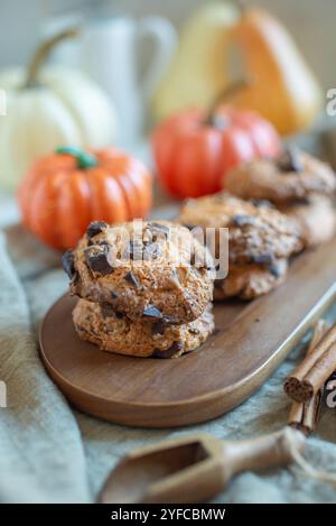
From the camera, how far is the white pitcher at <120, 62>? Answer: 75.3 cm from the camera.
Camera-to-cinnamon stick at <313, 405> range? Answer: 44.3 cm from the camera.
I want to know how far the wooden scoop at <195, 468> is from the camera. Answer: About 40.0 cm.
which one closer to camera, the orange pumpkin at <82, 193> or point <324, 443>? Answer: It's point <324, 443>.
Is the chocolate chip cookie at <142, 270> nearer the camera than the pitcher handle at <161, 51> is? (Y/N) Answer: Y
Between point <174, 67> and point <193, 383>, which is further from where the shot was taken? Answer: Point <174, 67> is further away.
